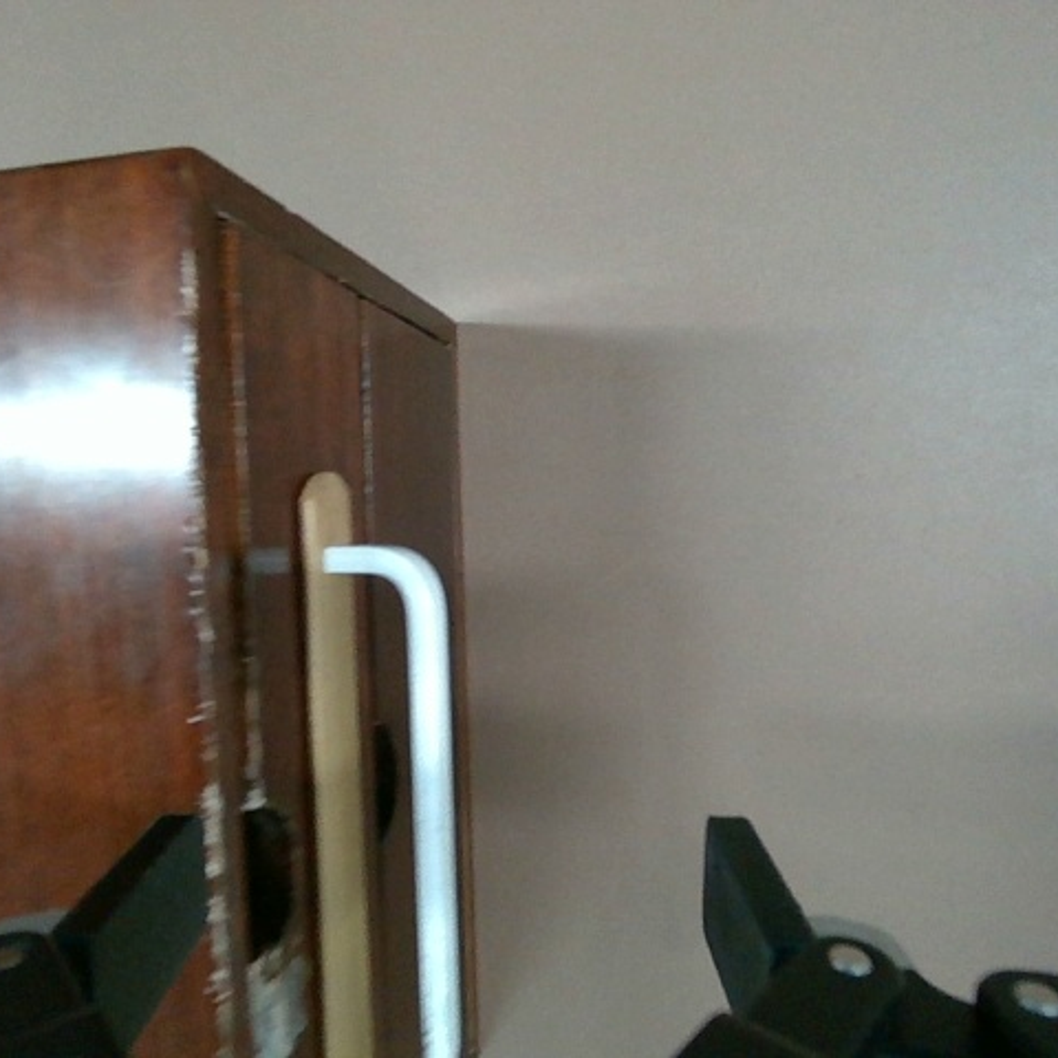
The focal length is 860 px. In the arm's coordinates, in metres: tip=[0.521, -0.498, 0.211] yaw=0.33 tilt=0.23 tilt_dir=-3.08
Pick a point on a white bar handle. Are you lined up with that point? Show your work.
White bar handle: pixel (400, 567)
Spot straight below the gripper: (595, 661)
Offset right in the picture ~ -0.032 m
Offset up in the picture ~ 0.053 m
Picture right, in the arm's axes = (cos(yaw), sin(yaw)) = (cos(0.33), sin(0.33)) = (0.946, 0.324)
Picture up, in the arm's axes = (-sin(yaw), cos(yaw)) = (-0.324, 0.946)
Move = offset right * picture right + offset up * picture up = -0.032 * (0.946, 0.324) + 0.053 * (-0.324, 0.946) = (-0.047, 0.040) m
New position = tip + move = (0.521, -0.498) + (-0.047, 0.040) = (0.474, -0.458) m
Distance to move = sqrt((-0.047)**2 + 0.040**2) = 0.062 m
Lined up (within 0.02 m)? 0.062 >= 0.02, so no
